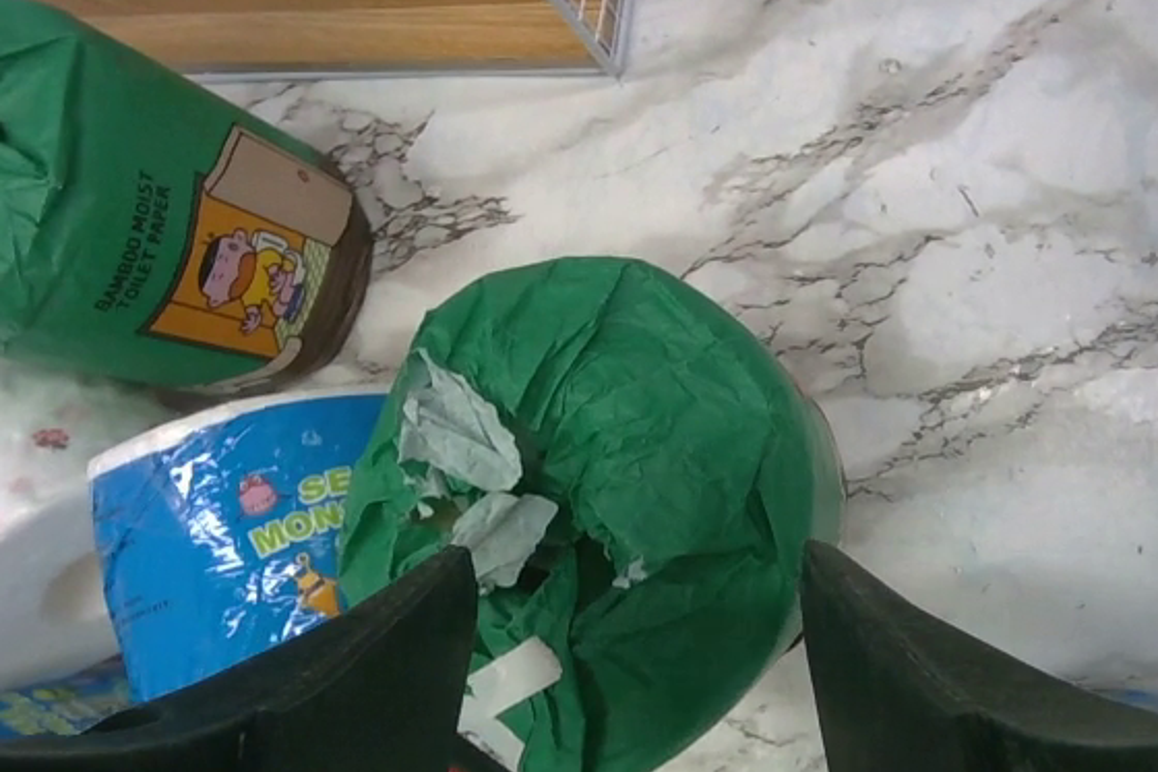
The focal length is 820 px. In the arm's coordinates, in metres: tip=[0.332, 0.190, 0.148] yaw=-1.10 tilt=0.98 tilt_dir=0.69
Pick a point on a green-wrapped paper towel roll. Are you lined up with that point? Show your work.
Green-wrapped paper towel roll: at (586, 427)
Going straight down, the gripper lands at: (634, 565)
Offset right in the picture: about -0.010 m
Offset up in the picture: about 0.026 m
Picture right, in the arm's axes = (cos(yaw), sin(yaw)) = (cos(-1.10), sin(-1.10)) = (0.454, -0.891)
Picture up, in the arm's axes = (-sin(yaw), cos(yaw)) = (0.891, 0.454)
Move = offset right * picture right + offset up * picture up = -0.010 * (0.454, -0.891) + 0.026 * (0.891, 0.454) = (0.019, 0.021) m
Goal = tip + move = (0.332, 0.190) + (0.019, 0.021) = (0.351, 0.211) m
Length of the move = sqrt(0.019^2 + 0.021^2) = 0.028 m
Lined up (within 0.02 m)? 0.028 >= 0.02, so no
